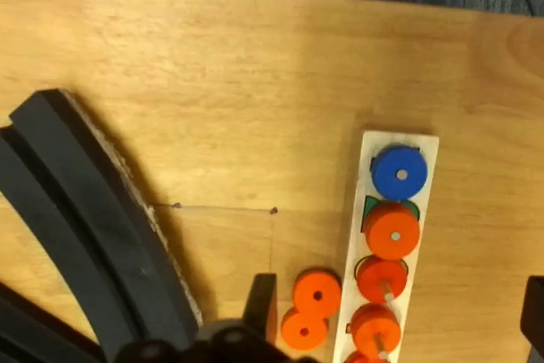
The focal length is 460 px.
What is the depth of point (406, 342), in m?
0.39
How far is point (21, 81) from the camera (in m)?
0.29
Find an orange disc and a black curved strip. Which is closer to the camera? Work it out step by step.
Orange disc: pixel (390, 226), depth ≈ 31.3 cm
Black curved strip: pixel (51, 125), depth ≈ 26.2 cm
Comparison: 26.2 < 31.3
Closer to the camera: black curved strip
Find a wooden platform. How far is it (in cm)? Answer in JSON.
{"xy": [236, 90], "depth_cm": 30.4}
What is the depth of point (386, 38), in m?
0.30
